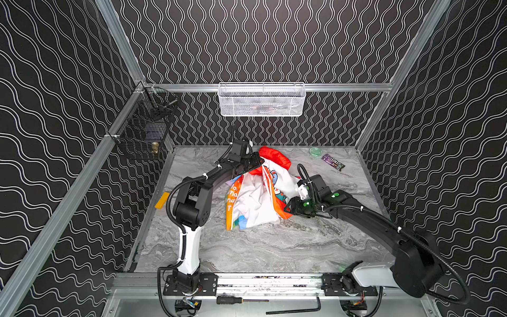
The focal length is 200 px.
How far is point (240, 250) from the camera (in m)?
0.85
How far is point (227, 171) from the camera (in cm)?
70.0
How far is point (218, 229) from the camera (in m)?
0.90
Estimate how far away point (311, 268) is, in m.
0.80
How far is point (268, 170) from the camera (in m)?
0.97
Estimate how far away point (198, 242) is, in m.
0.63
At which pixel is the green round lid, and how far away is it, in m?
(316, 153), 1.180 m
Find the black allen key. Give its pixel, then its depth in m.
(318, 299), 0.722 m
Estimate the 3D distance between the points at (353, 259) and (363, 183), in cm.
42.2
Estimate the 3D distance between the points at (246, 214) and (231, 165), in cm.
29.9
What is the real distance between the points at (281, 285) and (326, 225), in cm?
32.8
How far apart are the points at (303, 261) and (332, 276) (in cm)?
11.9
